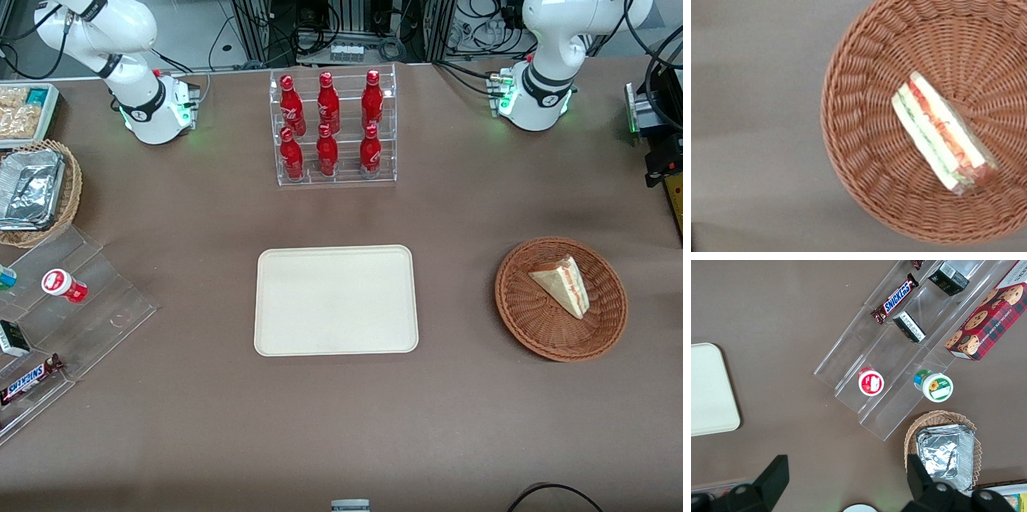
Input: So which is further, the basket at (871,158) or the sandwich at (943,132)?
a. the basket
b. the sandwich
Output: a
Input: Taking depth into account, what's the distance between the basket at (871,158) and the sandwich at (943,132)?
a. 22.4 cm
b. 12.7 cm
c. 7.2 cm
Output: b
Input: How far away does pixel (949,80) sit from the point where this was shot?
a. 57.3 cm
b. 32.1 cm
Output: a
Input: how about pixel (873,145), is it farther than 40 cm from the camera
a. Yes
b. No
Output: a
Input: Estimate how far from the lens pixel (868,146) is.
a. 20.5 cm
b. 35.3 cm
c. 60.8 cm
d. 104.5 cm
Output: c
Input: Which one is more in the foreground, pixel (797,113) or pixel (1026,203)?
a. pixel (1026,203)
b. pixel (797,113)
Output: a
